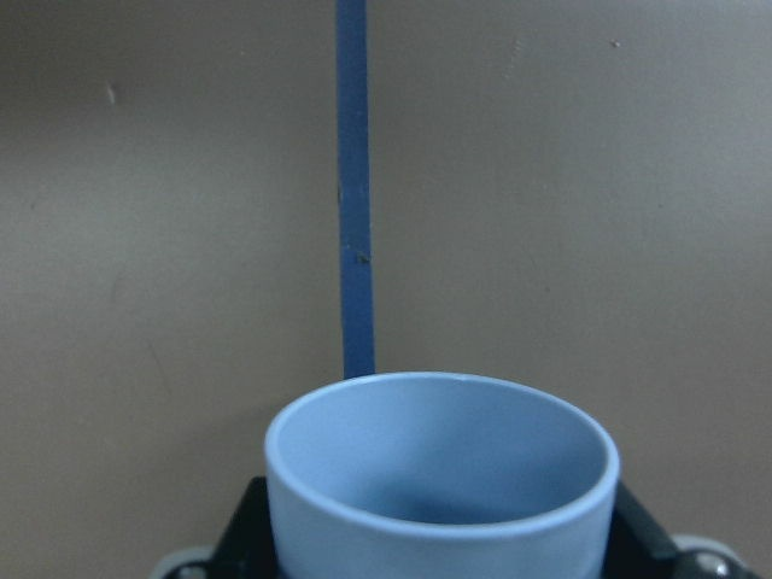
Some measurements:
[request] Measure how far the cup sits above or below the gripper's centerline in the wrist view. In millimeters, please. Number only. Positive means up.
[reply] 3
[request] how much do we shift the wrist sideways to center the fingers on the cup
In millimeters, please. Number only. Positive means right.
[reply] -6
